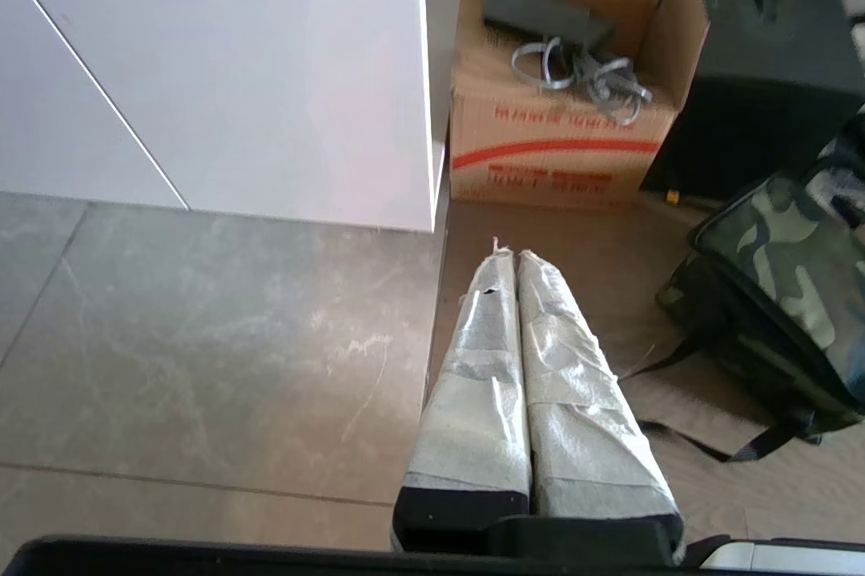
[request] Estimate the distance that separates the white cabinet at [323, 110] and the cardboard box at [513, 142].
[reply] 0.304 m
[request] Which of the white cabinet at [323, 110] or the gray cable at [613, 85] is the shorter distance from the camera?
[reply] The closer one is the white cabinet.
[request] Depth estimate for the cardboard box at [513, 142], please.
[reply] Roughly 0.751 m.
